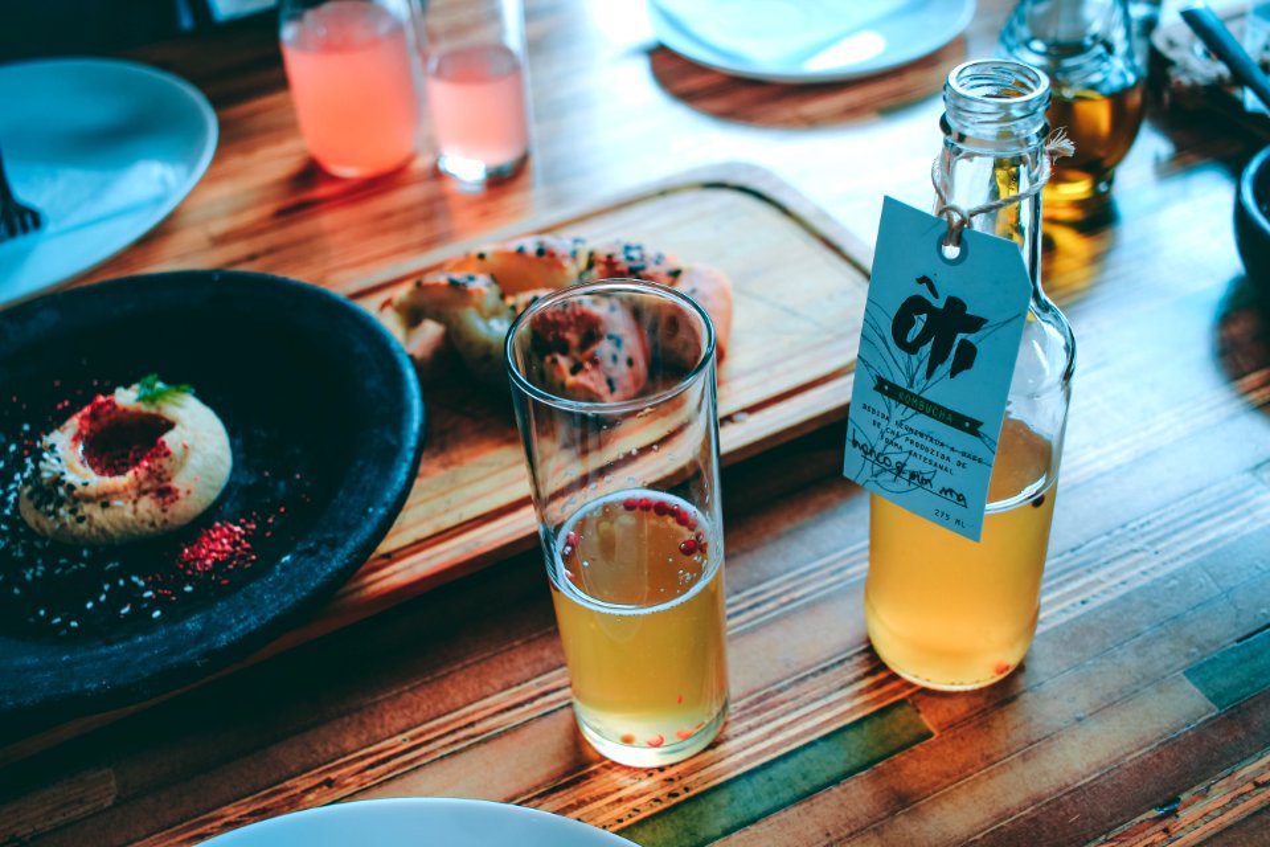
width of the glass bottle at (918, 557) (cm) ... 6.3
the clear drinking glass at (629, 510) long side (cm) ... 15.4
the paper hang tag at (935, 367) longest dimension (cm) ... 8.6
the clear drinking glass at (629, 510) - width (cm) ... 5.6
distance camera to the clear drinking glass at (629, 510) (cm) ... 57.9
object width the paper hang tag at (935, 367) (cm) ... 4.5
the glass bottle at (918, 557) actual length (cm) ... 19.9
